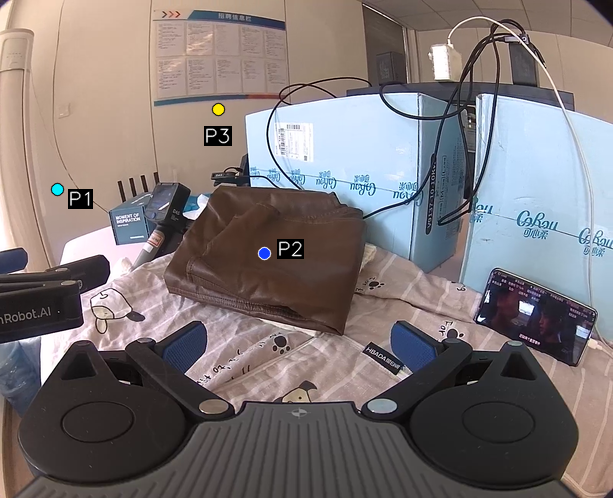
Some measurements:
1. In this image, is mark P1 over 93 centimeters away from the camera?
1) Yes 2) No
1
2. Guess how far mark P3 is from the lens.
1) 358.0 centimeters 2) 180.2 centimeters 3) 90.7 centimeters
2
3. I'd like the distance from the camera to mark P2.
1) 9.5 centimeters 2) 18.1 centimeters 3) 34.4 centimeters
3
